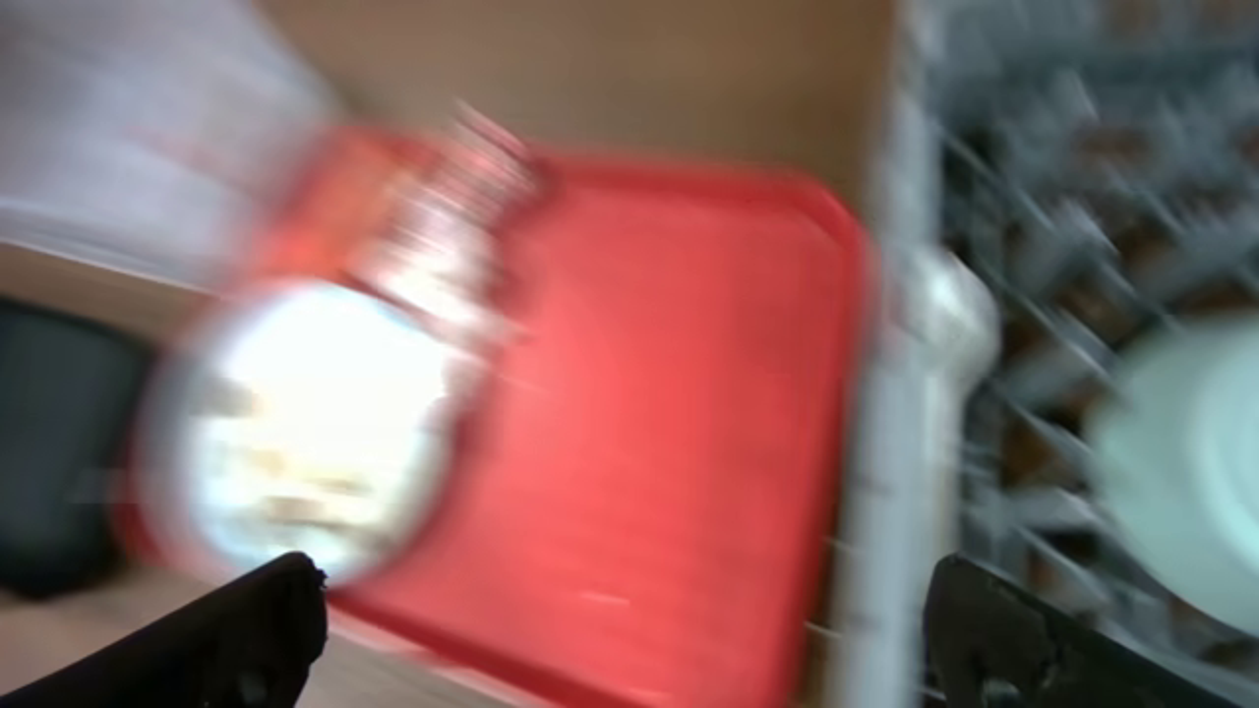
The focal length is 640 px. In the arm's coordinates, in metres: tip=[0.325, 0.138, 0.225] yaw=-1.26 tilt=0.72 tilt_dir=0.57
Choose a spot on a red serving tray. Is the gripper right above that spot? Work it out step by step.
Red serving tray: at (604, 577)
Where the gripper would land: (731, 542)
Offset right in the picture ≈ -0.066 m
Offset up in the picture ≈ -0.019 m
Picture right, in the arm's axes = (cos(yaw), sin(yaw)) = (cos(-1.26), sin(-1.26)) = (0.306, -0.952)
Picture up, in the arm's axes = (-sin(yaw), cos(yaw)) = (0.952, 0.306)
Move = offset right · picture right + offset up · picture up = -0.066 · (0.306, -0.952) + (-0.019) · (0.952, 0.306) = (-0.038, 0.057) m
Goal = tip + move = (0.325, 0.138) + (-0.038, 0.057) = (0.287, 0.195) m
Distance to move = √((-0.038)² + 0.057²) = 0.069 m
Lined up (within 0.02 m)? 0.069 ≥ 0.02, so no
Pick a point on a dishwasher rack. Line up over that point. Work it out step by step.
Dishwasher rack: at (1069, 168)
Where the gripper would land: (731, 542)
Offset right in the picture ≈ 0.175 m
Offset up in the picture ≈ 0.180 m
Picture right, in the arm's axes = (cos(yaw), sin(yaw)) = (cos(-1.26), sin(-1.26)) = (0.306, -0.952)
Picture up, in the arm's axes = (-sin(yaw), cos(yaw)) = (0.952, 0.306)
Move = offset right · picture right + offset up · picture up = 0.175 · (0.306, -0.952) + 0.180 · (0.952, 0.306) = (0.225, -0.112) m
Goal = tip + move = (0.325, 0.138) + (0.225, -0.112) = (0.550, 0.026) m
Distance to move = √(0.225² + (-0.112)²) = 0.251 m
Already lined up (within 0.02 m)? 0.251 ≥ 0.02, so no
